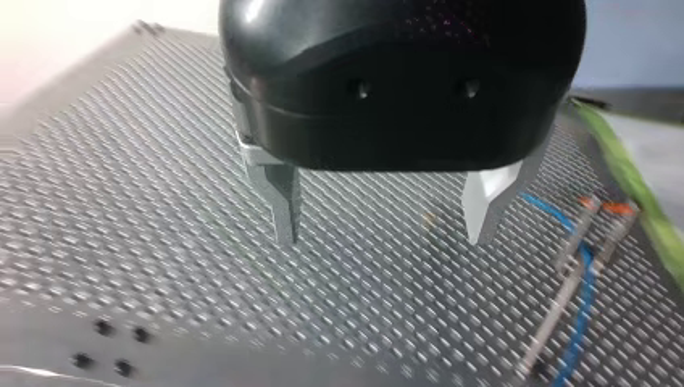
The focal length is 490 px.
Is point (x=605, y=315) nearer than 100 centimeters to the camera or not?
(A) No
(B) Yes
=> B
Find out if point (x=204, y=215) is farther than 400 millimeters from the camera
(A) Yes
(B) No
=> A
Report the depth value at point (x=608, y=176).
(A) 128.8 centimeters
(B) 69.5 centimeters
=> B
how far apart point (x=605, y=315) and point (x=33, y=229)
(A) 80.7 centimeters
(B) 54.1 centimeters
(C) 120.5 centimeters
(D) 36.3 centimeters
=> B
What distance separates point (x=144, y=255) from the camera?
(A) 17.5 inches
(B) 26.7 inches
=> A
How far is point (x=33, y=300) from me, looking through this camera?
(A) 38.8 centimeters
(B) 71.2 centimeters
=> A
